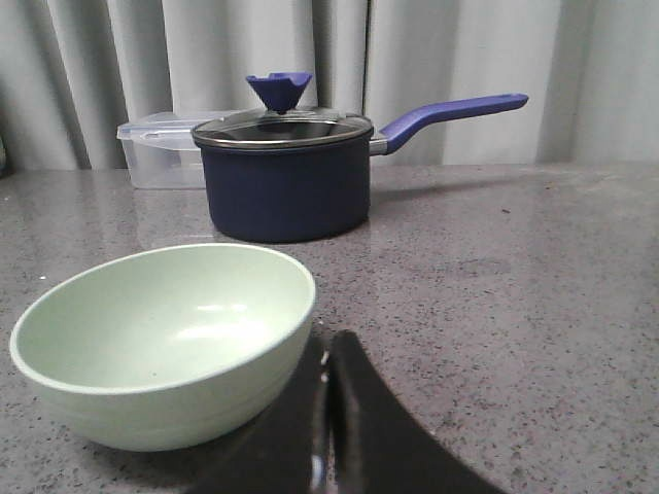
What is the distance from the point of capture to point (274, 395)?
0.22 meters

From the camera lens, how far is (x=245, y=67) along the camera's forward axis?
69.0cm

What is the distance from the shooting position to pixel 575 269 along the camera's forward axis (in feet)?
1.27

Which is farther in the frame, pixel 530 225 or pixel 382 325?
pixel 530 225

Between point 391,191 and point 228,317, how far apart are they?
319mm

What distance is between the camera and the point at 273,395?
0.22m

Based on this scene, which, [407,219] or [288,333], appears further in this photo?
[407,219]

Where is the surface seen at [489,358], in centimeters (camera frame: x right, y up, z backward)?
(9.1, -6.9, -28.4)

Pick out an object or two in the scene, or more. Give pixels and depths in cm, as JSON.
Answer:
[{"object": "green bowl", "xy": [164, 341], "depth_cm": 30.2}]

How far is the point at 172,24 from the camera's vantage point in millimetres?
672

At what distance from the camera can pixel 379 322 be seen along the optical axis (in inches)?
12.65

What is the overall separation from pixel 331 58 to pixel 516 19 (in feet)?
0.79

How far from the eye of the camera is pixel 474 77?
684 mm

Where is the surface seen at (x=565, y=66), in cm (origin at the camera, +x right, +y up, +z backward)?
(31.2, 22.0, -66.6)

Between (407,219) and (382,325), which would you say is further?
(407,219)

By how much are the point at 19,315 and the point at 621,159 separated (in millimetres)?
731

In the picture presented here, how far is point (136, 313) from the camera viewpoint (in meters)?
0.30

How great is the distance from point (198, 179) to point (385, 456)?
1.883 ft
